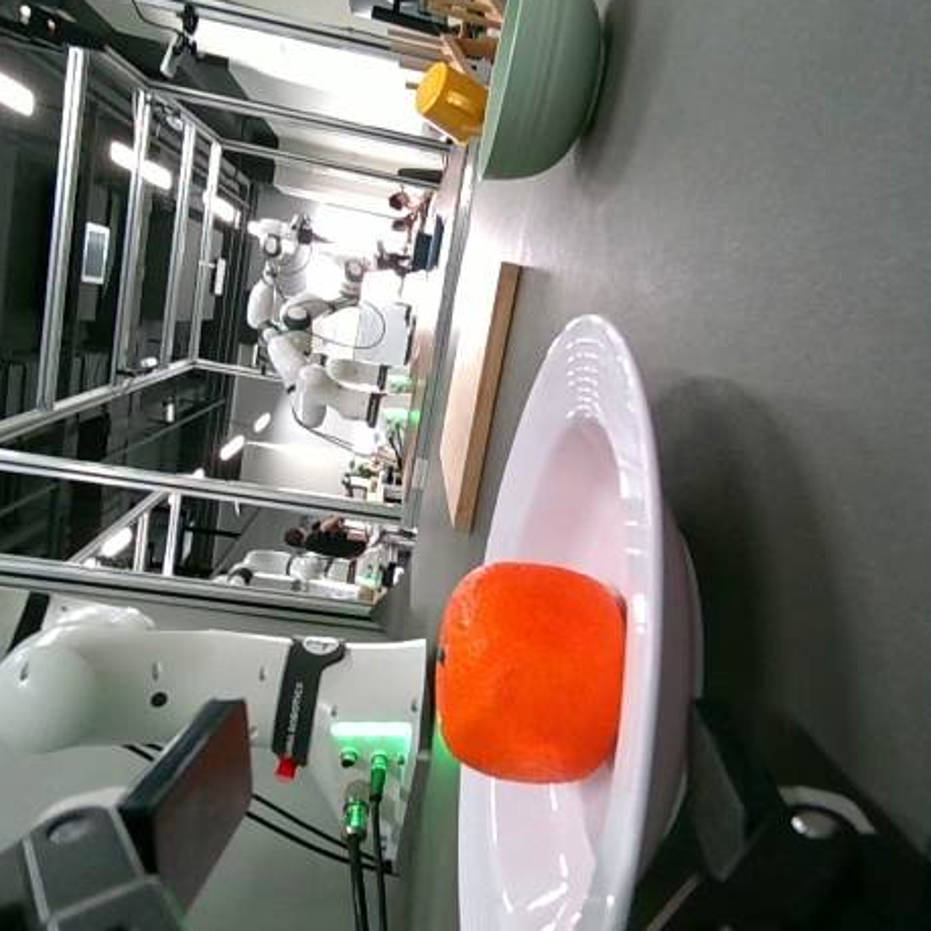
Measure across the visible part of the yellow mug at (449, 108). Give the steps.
Actual size ~ 6.5 cm
Edges: (440, 128), (466, 75)
Size in pixels = sqrt((466 - 440)**2 + (128 - 75)**2) = 59 px
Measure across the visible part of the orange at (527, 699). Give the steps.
Actual size ~ 6.5 cm
Edges: (520, 779), (539, 565)
Size in pixels = sqrt((539 - 520)**2 + (779 - 565)**2) = 215 px
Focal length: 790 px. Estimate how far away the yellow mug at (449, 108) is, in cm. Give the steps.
Depth = focal length * actual size / size in pixels = 790 * 6.5 / 59 = 87.0 cm
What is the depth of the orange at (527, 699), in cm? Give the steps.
Depth = focal length * actual size / size in pixels = 790 * 6.5 / 215 = 23.9 cm
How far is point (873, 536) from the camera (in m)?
0.144
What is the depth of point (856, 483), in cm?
15.1
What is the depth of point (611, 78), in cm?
42.1
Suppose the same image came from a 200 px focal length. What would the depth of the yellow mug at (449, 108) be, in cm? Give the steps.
Depth = focal length * actual size / size in pixels = 200 * 6.5 / 59 = 22.0 cm
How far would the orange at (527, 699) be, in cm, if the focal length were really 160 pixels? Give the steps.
Depth = focal length * actual size / size in pixels = 160 * 6.5 / 215 = 4.8 cm
